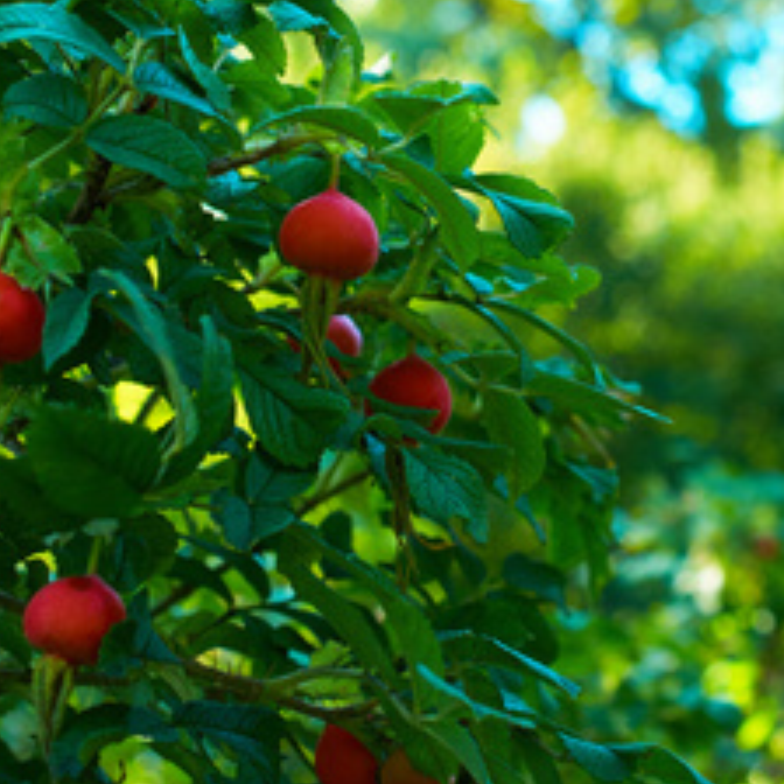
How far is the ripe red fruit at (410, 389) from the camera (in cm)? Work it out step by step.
Edge pixels: (375, 375), (449, 421)
Actual size ≈ 4.0 cm
Size in the image = sqrt((449 - 375)^2 + (421 - 375)^2) = 87 px
Focal length ≈ 1450 px
Depth = focal length * actual size / size in the image = 1450 * 4.0 / 87 = 66.7 cm
